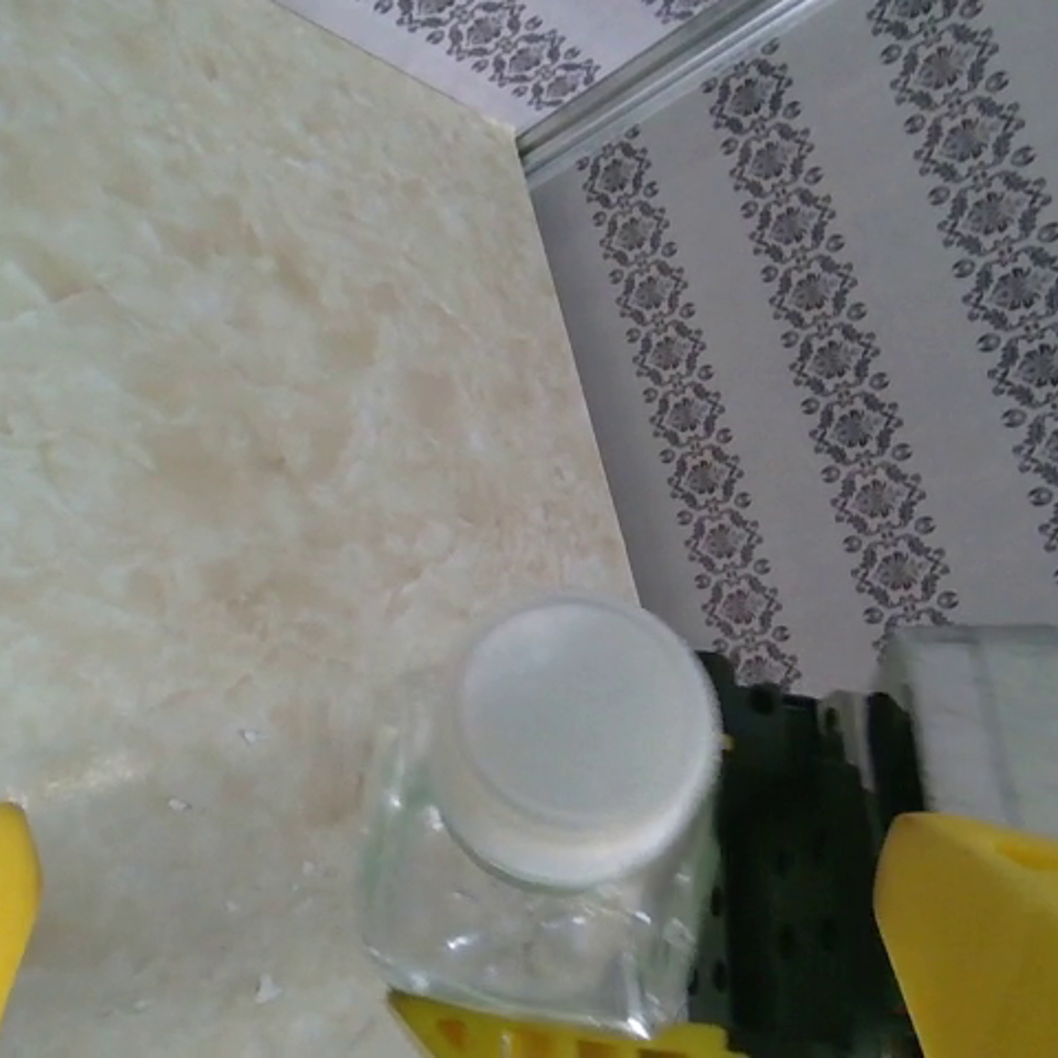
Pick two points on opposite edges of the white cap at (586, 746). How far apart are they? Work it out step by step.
Actual size ~ 3.9 cm
Opposite edges: (452, 693), (707, 795)
Apparent size = sqrt((707 - 452)**2 + (795 - 693)**2) = 275 px
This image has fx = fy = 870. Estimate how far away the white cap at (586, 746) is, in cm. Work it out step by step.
Distance = focal length * actual size / apparent size = 870 * 3.9 / 275 = 12.3 cm
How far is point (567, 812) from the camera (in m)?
0.116
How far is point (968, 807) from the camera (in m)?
0.117
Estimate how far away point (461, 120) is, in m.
0.765
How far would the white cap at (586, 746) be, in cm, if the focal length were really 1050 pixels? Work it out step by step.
Distance = focal length * actual size / apparent size = 1050 * 3.9 / 275 = 14.9 cm
